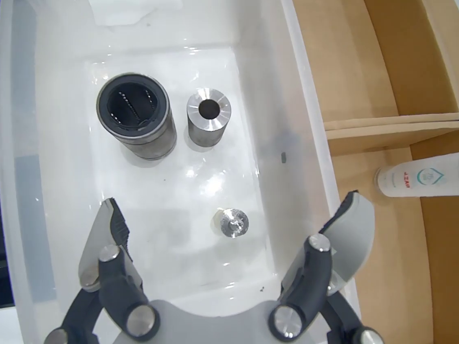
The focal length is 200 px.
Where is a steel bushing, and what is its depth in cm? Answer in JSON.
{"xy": [207, 120], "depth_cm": 16.2}
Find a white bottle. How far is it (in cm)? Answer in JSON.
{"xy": [430, 179], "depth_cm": 17.5}
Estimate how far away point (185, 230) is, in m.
0.205
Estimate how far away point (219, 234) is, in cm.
21.0
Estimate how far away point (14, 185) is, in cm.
9.7
